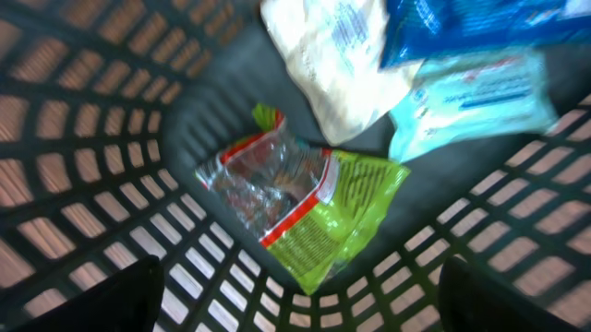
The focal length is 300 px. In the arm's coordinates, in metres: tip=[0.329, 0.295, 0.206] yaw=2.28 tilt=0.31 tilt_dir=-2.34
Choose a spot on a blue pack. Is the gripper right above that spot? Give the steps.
Blue pack: pixel (438, 28)
Where the gripper would land: (300, 183)
Error right in the image ≈ 0.085 m
Error up in the image ≈ 0.107 m
Image right, in the arm's axes = (cos(yaw), sin(yaw)) = (cos(2.28), sin(2.28)) = (-0.651, 0.759)
Image up, in the arm's axes = (-sin(yaw), cos(yaw)) = (-0.759, -0.651)
Move = error right × image right + error up × image up = 0.085 × (-0.651, 0.759) + 0.107 × (-0.759, -0.651) = (-0.137, -0.005) m
Target = tip + move = (0.329, 0.295) + (-0.137, -0.005) = (0.192, 0.290) m
Distance to move = √((-0.137)² + (-0.005)²) = 0.137 m
Lined up (within 0.02 m)? 0.137 ≥ 0.02, so no
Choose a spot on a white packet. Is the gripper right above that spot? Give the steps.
White packet: pixel (325, 31)
Where the gripper would land: (300, 183)
Error right in the image ≈ 0.017 m
Error up in the image ≈ 0.113 m
Image right, in the arm's axes = (cos(yaw), sin(yaw)) = (cos(2.28), sin(2.28)) = (-0.651, 0.759)
Image up, in the arm's axes = (-sin(yaw), cos(yaw)) = (-0.759, -0.651)
Move = error right × image right + error up × image up = 0.017 × (-0.651, 0.759) + 0.113 × (-0.759, -0.651) = (-0.097, -0.061) m
Target = tip + move = (0.329, 0.295) + (-0.097, -0.061) = (0.232, 0.234) m
Distance to move = √((-0.097)² + (-0.061)²) = 0.115 m
Lined up (within 0.02 m)? 0.115 ≥ 0.02, so no
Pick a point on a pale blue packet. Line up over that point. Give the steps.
Pale blue packet: pixel (476, 98)
Where the gripper would land: (300, 183)
Error right in the image ≈ 0.134 m
Error up in the image ≈ 0.068 m
Image right, in the arm's axes = (cos(yaw), sin(yaw)) = (cos(2.28), sin(2.28)) = (-0.651, 0.759)
Image up, in the arm's axes = (-sin(yaw), cos(yaw)) = (-0.759, -0.651)
Move = error right × image right + error up × image up = 0.134 × (-0.651, 0.759) + 0.068 × (-0.759, -0.651) = (-0.139, 0.057) m
Target = tip + move = (0.329, 0.295) + (-0.139, 0.057) = (0.190, 0.352) m
Distance to move = √((-0.139)² + 0.057²) = 0.150 m
Lined up already (within 0.02 m)? 0.150 ≥ 0.02, so no
